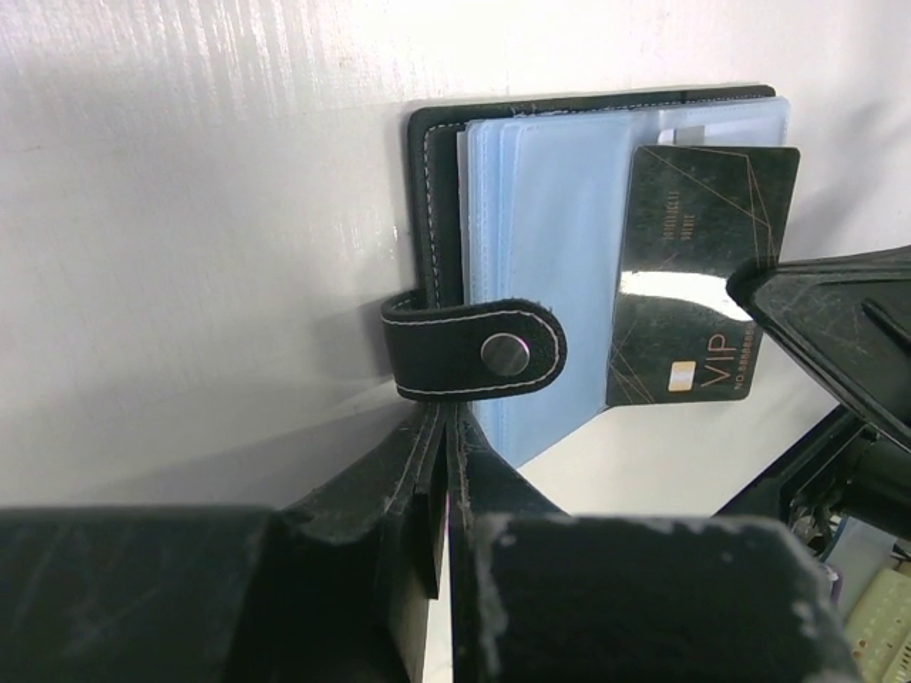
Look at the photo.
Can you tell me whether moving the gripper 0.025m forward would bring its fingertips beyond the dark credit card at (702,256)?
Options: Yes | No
No
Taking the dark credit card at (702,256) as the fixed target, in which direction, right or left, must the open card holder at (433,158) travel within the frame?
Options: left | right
right
